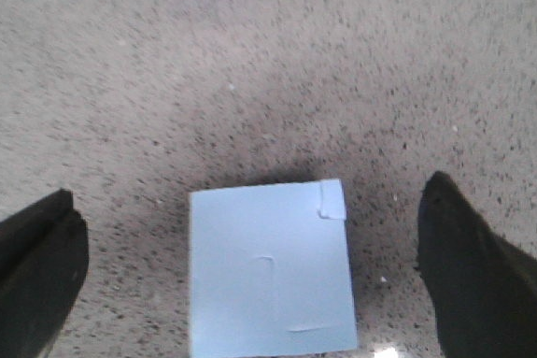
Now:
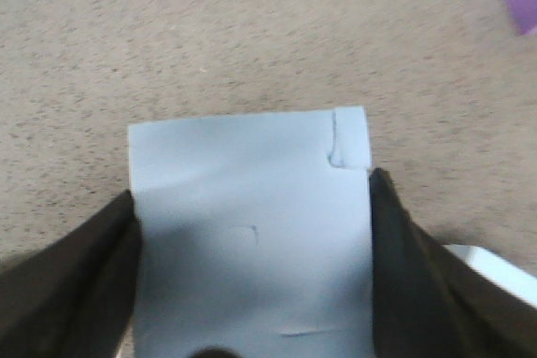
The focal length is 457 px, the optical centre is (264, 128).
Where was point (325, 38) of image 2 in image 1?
[435, 100]
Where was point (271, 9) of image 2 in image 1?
[359, 62]
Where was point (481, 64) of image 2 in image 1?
out of view
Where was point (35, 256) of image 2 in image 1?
on the gripper
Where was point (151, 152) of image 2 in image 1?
moved
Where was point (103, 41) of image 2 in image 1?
[143, 106]
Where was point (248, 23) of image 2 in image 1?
[330, 81]
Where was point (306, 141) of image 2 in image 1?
moved
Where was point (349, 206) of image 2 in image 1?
moved
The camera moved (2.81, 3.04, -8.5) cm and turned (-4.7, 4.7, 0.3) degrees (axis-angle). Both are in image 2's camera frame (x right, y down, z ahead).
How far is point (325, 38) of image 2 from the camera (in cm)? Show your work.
Same point in image 1: (435, 100)
Lens distortion: small
Corrected for the turn = (435, 100) rotated by (4.7, -4.7, -0.3) degrees = (394, 63)
Shift in x = 394 - 325 = 69 px
Pixels from centre = 394 - 264 = 130 px
Depth = (focal length × move right - pixels from centre × move ahead) / shift = (457 × 2.81 - 130 × (-8.5)) / 69 = (1284.17 - (-1105)) / 69 = 2389.17 / 69 = 34.6 cm
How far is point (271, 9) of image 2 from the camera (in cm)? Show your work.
Same point in image 1: (359, 62)
Lens distortion: small
Corrected for the turn = (359, 62) rotated by (4.7, -4.7, -0.3) degrees = (321, 24)
Shift in x = 321 - 271 = 50 px
Pixels from centre = 321 - 264 = 57 px
Depth = (focal length × move right - pixels from centre × move ahead) / shift = (457 × 2.81 - 57 × (-8.5)) / 50 = (1284.17 - (-484.5)) / 50 = 1768.67 / 50 = 35.4 cm
